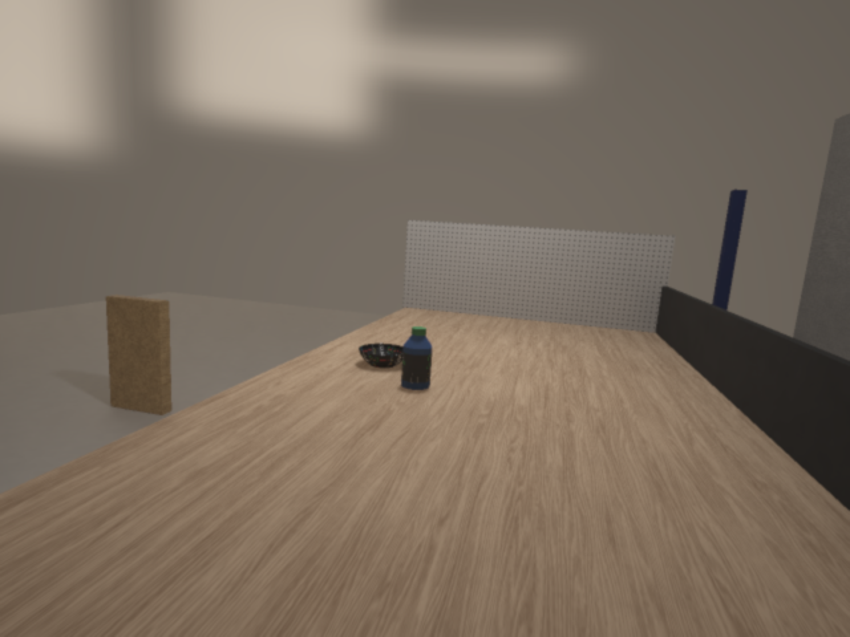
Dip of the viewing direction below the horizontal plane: 10°
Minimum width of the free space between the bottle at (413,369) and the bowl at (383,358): 7.8 cm
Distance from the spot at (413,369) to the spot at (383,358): 14.0 cm
